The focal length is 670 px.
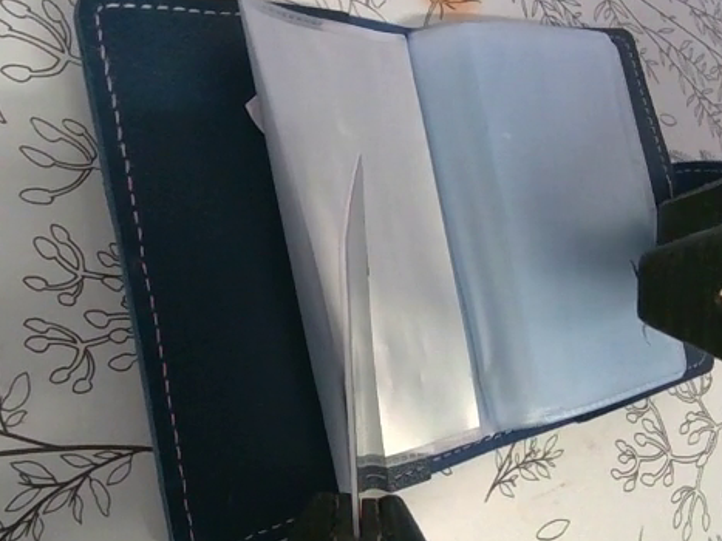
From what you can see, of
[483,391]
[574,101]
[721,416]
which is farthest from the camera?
[721,416]

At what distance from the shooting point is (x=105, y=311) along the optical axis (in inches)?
4.80

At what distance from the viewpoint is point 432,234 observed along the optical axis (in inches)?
5.95

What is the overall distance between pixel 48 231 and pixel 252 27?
0.185 ft

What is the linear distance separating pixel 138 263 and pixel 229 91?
41mm

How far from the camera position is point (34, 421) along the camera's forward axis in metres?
0.11

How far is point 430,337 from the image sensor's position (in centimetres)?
14.7

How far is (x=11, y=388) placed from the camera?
0.11 m

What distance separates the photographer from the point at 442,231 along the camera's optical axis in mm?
152

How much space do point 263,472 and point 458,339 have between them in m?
0.05

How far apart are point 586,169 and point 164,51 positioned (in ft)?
0.34

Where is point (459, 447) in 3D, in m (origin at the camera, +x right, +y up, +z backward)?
(0.022, -0.039, -0.147)

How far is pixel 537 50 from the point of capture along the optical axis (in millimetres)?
169

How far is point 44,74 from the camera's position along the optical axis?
0.12 meters

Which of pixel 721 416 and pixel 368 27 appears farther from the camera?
pixel 721 416

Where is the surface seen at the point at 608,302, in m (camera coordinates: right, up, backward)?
(0.062, -0.008, -0.169)

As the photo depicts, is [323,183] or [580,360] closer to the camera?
[323,183]

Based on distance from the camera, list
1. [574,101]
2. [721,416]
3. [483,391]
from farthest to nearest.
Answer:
[721,416]
[574,101]
[483,391]

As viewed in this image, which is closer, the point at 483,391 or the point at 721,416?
the point at 483,391

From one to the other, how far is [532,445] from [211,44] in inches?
4.72

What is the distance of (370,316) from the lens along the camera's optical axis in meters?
0.14

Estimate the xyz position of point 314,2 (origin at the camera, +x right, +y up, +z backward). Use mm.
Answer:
(-11, 62, -156)

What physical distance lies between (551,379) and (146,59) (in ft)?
0.37
